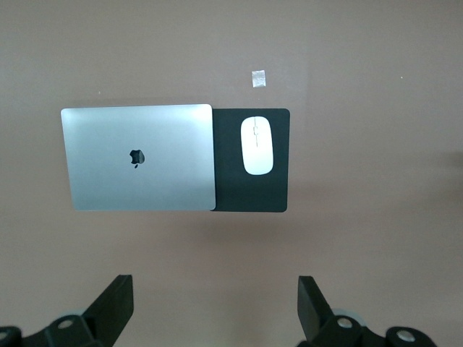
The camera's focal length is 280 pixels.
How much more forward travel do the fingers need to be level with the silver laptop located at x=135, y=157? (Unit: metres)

I'd say 0.400 metres.

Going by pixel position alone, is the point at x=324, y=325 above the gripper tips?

No.

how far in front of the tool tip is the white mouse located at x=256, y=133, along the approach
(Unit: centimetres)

39.1 centimetres forward.

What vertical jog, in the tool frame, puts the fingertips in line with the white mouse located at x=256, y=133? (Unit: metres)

It's 0.112 metres up in the gripper's frame.

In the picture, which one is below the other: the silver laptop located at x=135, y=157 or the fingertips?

The fingertips appear below the silver laptop located at x=135, y=157 in the picture.

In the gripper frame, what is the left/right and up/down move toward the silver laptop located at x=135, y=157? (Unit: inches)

You'd move 7.3 inches left and 2.6 inches up.

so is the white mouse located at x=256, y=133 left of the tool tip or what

no

